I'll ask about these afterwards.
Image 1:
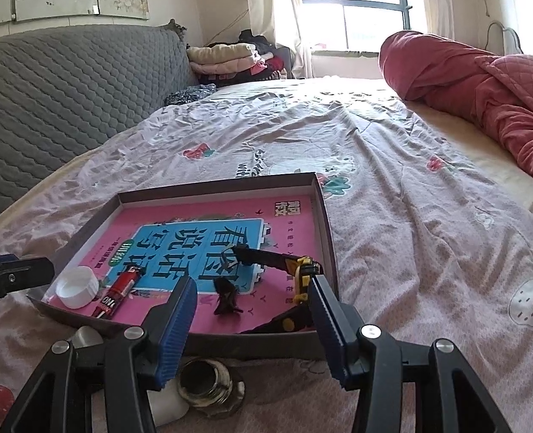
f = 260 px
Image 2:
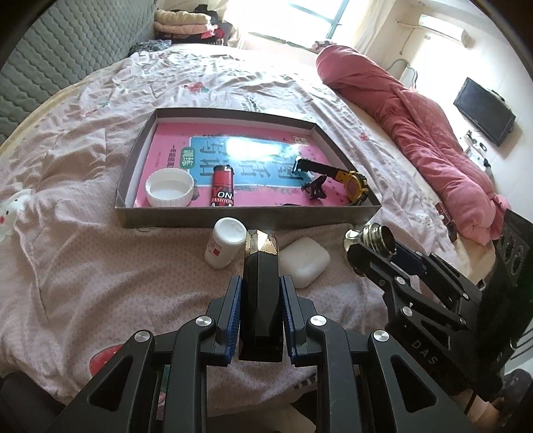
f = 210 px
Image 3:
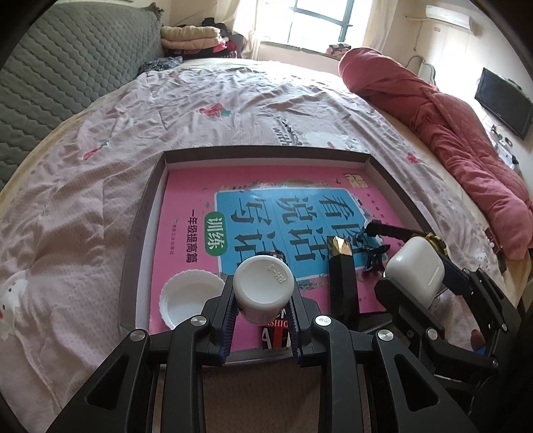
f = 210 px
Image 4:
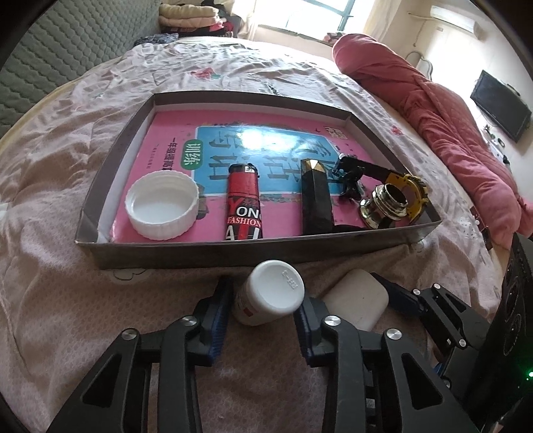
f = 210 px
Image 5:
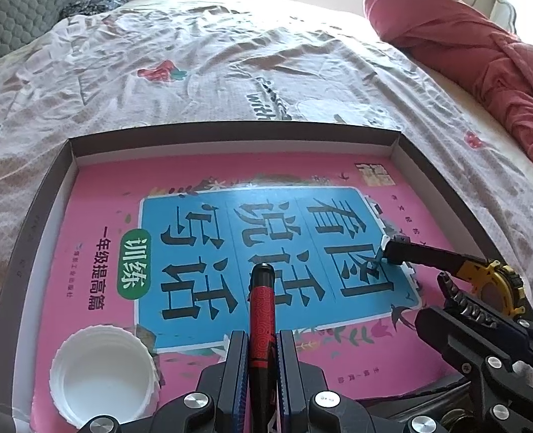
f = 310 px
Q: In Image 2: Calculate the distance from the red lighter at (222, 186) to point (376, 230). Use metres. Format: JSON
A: {"answer_m": 0.156}
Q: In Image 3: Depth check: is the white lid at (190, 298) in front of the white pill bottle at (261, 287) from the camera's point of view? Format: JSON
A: {"answer": false}
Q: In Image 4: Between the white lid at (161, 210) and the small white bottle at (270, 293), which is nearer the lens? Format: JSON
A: {"answer": "small white bottle"}
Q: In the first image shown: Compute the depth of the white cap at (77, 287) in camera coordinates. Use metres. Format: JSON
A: {"answer_m": 0.210}
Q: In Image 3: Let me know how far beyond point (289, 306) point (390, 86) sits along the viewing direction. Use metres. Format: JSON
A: {"answer_m": 0.543}
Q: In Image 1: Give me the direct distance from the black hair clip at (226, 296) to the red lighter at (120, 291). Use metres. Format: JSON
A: {"answer_m": 0.109}
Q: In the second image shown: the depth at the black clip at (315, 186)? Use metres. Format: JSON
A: {"answer_m": 0.247}
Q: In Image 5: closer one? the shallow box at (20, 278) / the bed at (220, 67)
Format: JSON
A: {"answer": "shallow box"}
